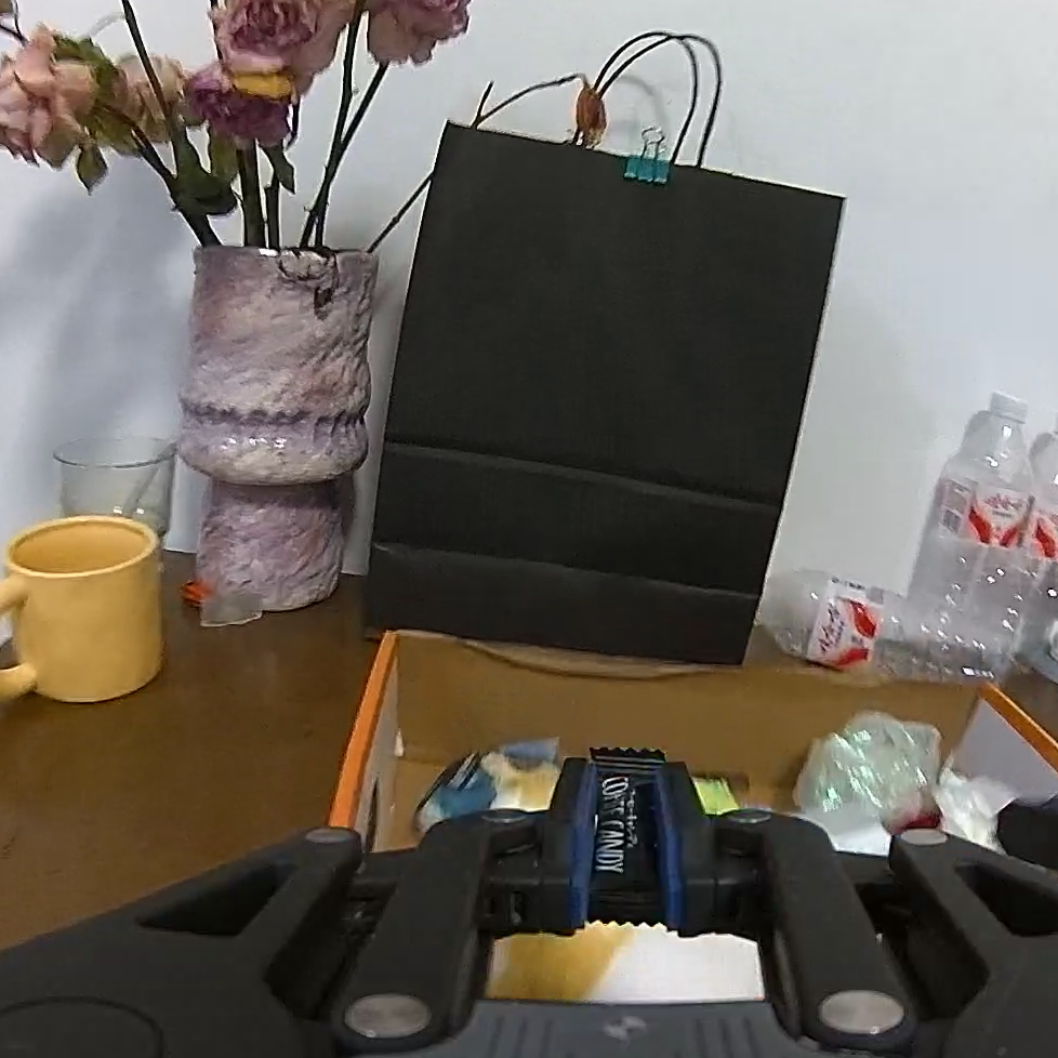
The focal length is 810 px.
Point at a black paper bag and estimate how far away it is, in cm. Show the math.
Pixel: (606, 342)
Opposite edges: (394, 371), (795, 443)
Size in the image = sqrt((795 - 394)^2 + (443 - 371)^2) = 407 px
Actual size ≈ 25.2 cm
Depth = focal length * actual size / size in the image = 810 * 25.2 / 407 = 50.2 cm
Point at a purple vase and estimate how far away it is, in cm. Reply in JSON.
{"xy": [275, 391], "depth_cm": 45.2}
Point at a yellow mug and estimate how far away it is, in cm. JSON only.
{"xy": [77, 591], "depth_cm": 34.9}
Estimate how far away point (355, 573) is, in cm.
60.2
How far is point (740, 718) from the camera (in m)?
0.410
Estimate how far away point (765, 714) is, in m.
0.411
